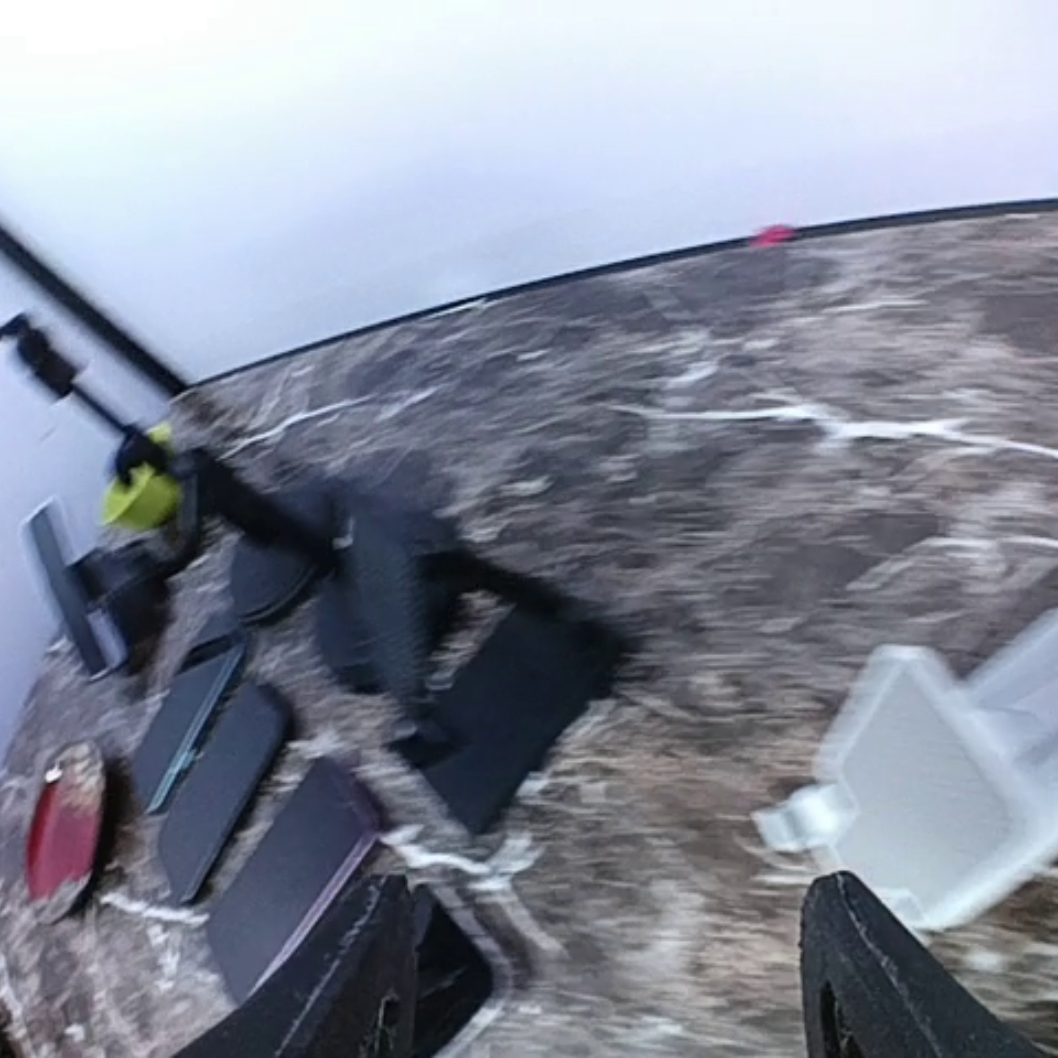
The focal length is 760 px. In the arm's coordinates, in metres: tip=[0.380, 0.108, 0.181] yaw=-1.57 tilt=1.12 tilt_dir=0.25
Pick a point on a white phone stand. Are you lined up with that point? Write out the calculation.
White phone stand: pixel (981, 772)
Going straight down, the gripper lands at: (844, 948)
Gap right in the picture ~ 0.053 m
Gap up in the picture ~ 0.034 m
Picture right, in the arm's axes = (cos(yaw), sin(yaw)) = (cos(-1.57), sin(-1.57)) = (0.001, -1.000)
Picture up, in the arm's axes = (-sin(yaw), cos(yaw)) = (1.000, 0.001)
Move = gap right * picture right + gap up * picture up = 0.053 * (0.001, -1.000) + 0.034 * (1.000, 0.001) = (0.034, -0.053) m
New position = tip + move = (0.380, 0.108) + (0.034, -0.053) = (0.414, 0.055) m
Length of the move = sqrt(0.034**2 + (-0.053)**2) = 0.063 m
Lined up (within 0.02 m)? 0.063 >= 0.02, so no
